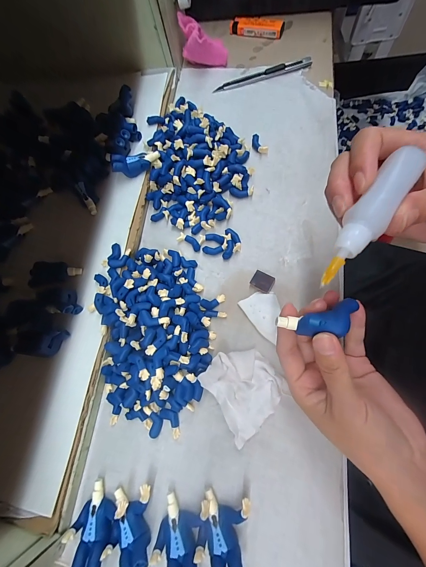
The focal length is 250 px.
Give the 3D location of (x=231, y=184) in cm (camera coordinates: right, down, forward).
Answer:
(2.2, -11.8, 30.4)

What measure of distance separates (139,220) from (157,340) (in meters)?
0.145

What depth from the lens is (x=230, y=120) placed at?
33.3cm

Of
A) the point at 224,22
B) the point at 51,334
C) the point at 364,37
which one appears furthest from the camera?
the point at 364,37

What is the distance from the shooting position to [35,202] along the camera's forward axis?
31.6 centimetres

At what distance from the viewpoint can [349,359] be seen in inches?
8.00

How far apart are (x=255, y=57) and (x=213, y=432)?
496 mm

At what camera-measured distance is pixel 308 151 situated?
0.314 m

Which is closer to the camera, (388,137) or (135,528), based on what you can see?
(388,137)

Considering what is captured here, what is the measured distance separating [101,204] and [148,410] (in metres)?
0.240

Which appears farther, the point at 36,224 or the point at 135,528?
the point at 36,224

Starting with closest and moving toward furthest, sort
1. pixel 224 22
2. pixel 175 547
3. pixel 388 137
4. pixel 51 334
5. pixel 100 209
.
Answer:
pixel 388 137
pixel 175 547
pixel 51 334
pixel 100 209
pixel 224 22

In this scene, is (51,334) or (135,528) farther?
(51,334)

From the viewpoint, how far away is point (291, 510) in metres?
0.212

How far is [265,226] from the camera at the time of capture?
0.956 ft

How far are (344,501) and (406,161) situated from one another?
0.832 feet

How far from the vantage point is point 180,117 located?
0.349 meters

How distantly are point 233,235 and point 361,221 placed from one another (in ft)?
0.516

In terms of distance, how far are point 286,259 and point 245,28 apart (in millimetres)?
376

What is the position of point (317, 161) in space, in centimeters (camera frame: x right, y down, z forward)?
(12.6, -14.9, 30.8)

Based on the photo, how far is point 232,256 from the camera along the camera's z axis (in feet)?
0.935

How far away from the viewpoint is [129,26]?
1.055 ft

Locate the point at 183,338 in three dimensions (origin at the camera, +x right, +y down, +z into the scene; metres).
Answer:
(-0.028, 0.053, 0.242)
